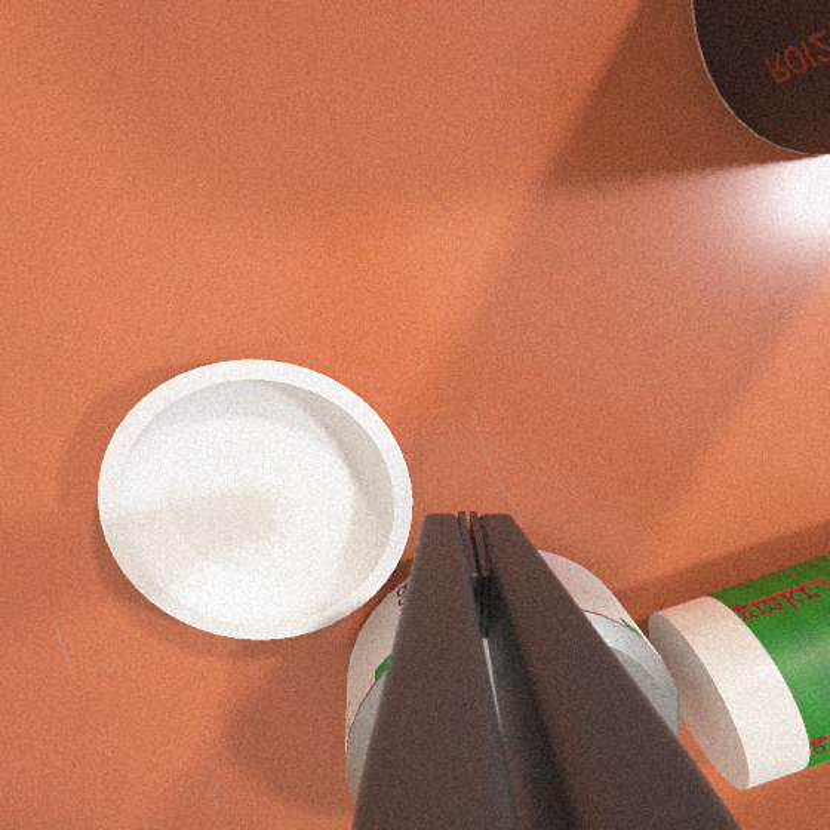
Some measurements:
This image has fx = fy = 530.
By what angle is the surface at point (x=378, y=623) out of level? Around 90 deg.
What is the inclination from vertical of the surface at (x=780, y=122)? Around 0 deg.
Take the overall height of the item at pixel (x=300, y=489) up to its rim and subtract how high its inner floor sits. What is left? Around 0.9 cm.
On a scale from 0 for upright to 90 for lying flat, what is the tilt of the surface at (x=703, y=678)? Around 0 deg.
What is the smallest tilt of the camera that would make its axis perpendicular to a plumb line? Around 73 deg.
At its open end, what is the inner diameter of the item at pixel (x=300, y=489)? Around 6.4 cm.
